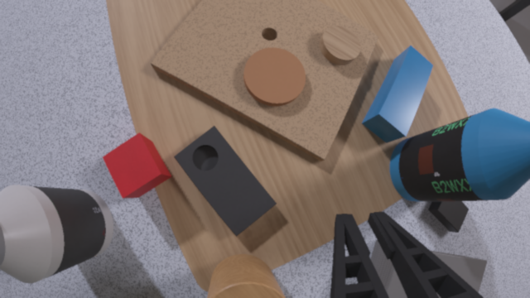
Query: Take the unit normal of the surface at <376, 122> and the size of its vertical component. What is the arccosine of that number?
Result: about 90°
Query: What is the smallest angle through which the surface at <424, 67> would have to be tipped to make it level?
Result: about 0°
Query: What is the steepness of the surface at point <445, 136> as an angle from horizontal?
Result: about 90°
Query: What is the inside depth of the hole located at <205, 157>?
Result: about 0.7 centimeters
